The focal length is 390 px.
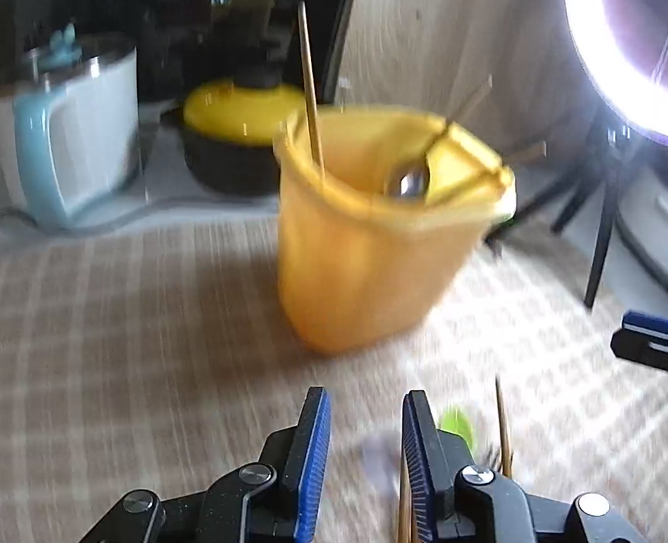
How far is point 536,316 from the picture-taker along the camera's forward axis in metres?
0.356

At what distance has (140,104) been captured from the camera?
47.9 centimetres

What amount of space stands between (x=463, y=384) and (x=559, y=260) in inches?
10.48

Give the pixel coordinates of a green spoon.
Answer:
(455, 428)

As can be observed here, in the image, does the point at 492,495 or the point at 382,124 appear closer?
the point at 492,495

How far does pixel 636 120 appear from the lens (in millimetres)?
279

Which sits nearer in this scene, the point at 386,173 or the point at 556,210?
the point at 386,173

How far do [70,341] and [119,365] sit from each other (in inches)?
1.99

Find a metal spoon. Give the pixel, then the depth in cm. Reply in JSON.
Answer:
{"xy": [407, 182], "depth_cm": 29.0}

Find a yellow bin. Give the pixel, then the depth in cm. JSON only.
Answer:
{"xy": [369, 245], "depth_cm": 19.3}

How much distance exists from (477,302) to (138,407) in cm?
30.4

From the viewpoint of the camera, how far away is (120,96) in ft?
1.014

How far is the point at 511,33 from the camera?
45.7 cm

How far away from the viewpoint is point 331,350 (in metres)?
0.277

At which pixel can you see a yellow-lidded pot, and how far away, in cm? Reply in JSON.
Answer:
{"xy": [237, 125], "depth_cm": 33.6}

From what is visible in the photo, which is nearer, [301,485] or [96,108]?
[301,485]

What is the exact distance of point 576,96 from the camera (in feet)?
1.867

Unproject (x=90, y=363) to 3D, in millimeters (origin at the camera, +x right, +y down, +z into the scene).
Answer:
(-177, 62, 235)

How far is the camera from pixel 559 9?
439mm

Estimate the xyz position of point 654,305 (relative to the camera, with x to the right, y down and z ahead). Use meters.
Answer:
(0.472, 0.040, 0.430)

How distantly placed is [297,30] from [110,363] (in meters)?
0.490
